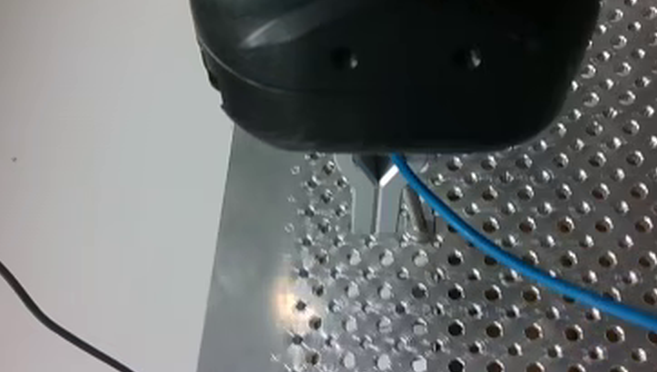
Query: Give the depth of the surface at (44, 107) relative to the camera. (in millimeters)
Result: 1211 mm.
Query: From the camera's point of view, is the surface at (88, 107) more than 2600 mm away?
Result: No.
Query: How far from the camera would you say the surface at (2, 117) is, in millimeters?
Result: 1235 mm.
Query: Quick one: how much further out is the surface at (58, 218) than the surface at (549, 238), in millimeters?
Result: 803 mm.
